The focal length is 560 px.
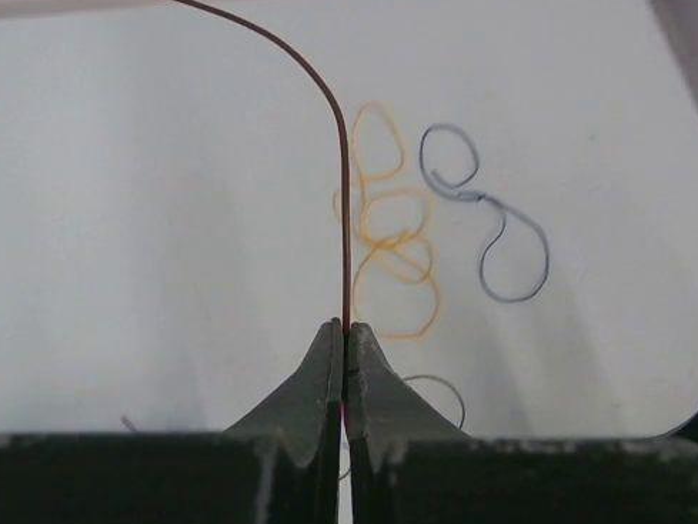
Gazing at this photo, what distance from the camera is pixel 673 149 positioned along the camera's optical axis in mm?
694

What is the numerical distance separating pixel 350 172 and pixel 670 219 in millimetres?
392

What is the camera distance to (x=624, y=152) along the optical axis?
2.223ft

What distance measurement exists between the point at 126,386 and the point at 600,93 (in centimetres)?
64.1

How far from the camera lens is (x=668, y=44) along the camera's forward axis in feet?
2.450

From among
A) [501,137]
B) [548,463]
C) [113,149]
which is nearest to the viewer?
[548,463]

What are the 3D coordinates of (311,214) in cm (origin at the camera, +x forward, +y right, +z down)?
(57.5, -3.8, -4.8)

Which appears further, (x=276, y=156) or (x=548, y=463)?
(x=276, y=156)

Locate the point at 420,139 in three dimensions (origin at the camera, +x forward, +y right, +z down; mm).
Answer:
(626, 80, -138)

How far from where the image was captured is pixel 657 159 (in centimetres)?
68.5

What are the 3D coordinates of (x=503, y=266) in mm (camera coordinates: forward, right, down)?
(600, 166, 5)

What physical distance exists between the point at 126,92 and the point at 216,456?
613mm

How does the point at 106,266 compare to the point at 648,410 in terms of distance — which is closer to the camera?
the point at 106,266

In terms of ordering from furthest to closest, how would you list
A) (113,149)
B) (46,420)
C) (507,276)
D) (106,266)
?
1. (507,276)
2. (113,149)
3. (106,266)
4. (46,420)

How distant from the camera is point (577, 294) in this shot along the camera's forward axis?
608 mm

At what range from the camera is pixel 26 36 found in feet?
1.872

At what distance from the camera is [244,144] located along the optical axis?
582mm

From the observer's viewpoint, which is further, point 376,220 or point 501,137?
point 501,137

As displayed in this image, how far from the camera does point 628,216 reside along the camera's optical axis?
0.651 m

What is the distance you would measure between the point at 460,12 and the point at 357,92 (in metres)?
0.187

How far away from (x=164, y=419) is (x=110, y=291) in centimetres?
12.7

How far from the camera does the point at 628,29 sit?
0.739 metres

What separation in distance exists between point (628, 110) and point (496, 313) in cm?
33.7
